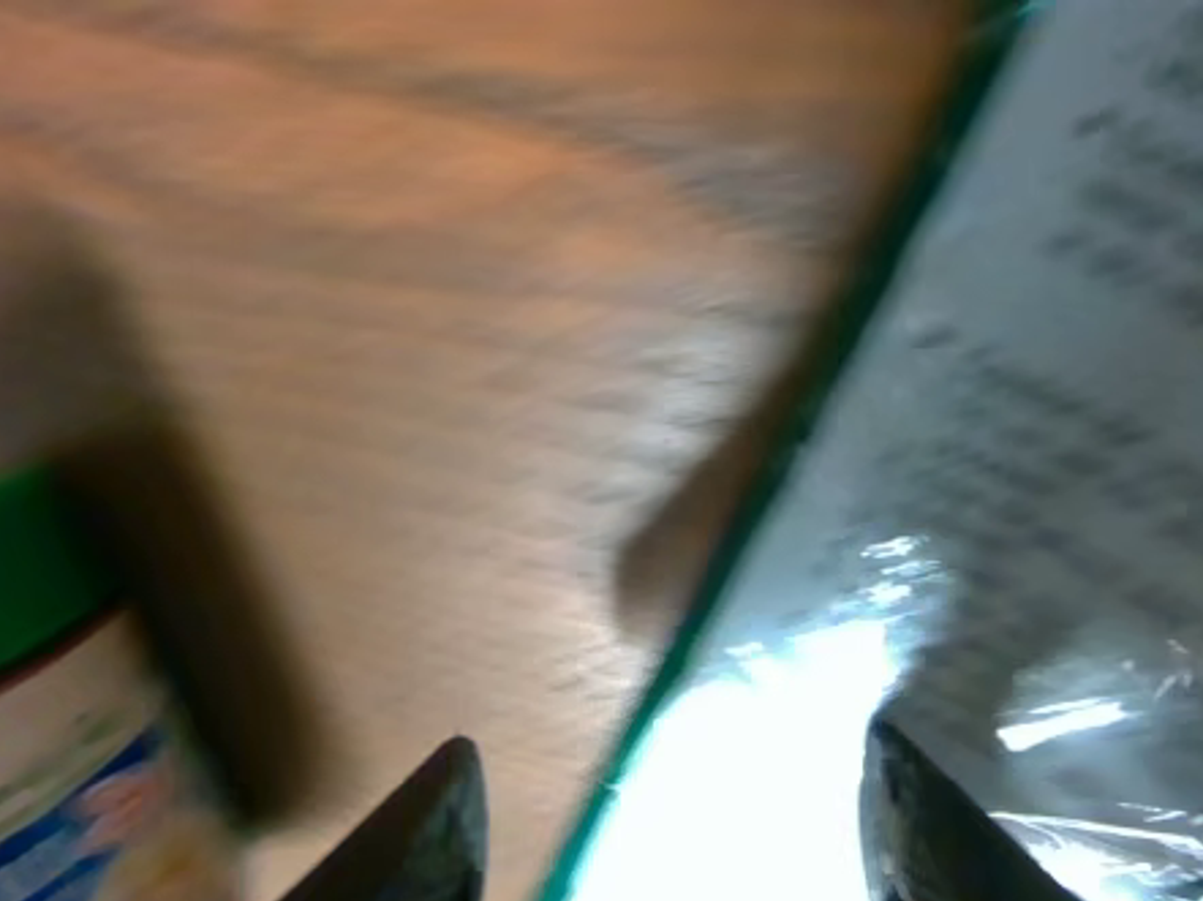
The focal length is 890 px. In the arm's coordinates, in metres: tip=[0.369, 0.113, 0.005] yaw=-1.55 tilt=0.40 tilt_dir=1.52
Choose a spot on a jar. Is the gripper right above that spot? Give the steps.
Jar: pixel (14, 834)
Going straight down, the gripper lands at: (703, 726)
Error right in the picture ≈ -0.080 m
Error up in the picture ≈ -0.016 m
Picture right, in the arm's axes = (cos(yaw), sin(yaw)) = (cos(-1.55), sin(-1.55)) = (0.021, -1.000)
Picture up, in the arm's axes = (-sin(yaw), cos(yaw)) = (1.000, 0.021)
Move = error right × picture right + error up × picture up = -0.080 × (0.021, -1.000) + (-0.016) × (1.000, 0.021) = (-0.018, 0.080) m
Target = tip + move = (0.369, 0.113) + (-0.018, 0.080) = (0.351, 0.193) m
Distance to move = √((-0.018)² + 0.080²) = 0.082 m
Lined up (within 0.02 m)? 0.082 ≥ 0.02, so no
